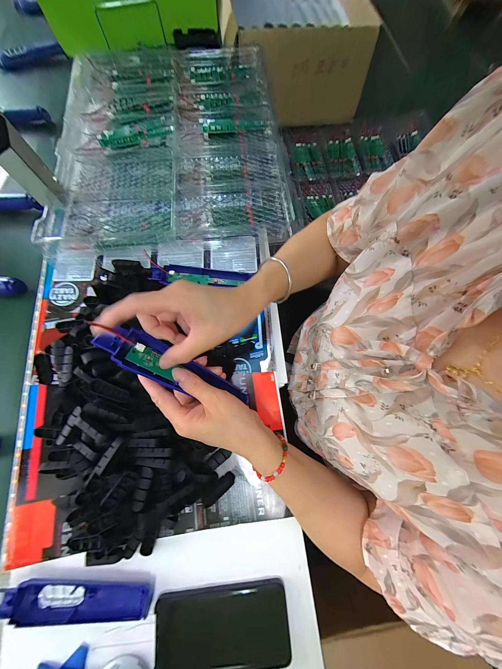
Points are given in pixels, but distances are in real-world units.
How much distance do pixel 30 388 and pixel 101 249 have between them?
245mm

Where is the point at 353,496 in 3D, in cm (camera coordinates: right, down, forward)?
(12.3, 19.4, 26.3)

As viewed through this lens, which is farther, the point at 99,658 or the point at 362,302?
the point at 99,658

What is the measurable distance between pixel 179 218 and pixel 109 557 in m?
0.52

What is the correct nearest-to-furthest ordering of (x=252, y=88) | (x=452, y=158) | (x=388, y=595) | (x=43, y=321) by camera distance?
1. (x=452, y=158)
2. (x=388, y=595)
3. (x=43, y=321)
4. (x=252, y=88)

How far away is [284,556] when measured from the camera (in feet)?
0.96

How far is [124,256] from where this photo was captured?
0.38 m

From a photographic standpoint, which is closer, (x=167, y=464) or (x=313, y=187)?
(x=167, y=464)

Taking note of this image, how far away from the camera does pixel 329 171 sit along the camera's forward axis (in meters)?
0.65

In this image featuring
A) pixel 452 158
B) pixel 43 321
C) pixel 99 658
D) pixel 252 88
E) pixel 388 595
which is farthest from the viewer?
pixel 252 88

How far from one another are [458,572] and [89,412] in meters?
0.37

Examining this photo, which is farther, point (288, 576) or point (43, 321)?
point (43, 321)

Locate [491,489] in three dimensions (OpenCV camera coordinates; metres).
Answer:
(0.151, 0.097, 0.138)

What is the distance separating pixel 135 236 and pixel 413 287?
0.41 meters

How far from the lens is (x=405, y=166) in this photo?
199 millimetres

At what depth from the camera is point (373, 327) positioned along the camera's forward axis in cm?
20.5

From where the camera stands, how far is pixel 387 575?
0.702 feet

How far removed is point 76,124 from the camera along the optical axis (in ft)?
1.55

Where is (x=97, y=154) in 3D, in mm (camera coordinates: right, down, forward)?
(-318, -375, 457)

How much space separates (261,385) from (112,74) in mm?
848

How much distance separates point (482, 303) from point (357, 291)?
10.4 centimetres

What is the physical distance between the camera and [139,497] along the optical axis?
0.25 metres

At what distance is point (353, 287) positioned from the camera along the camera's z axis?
24.2cm
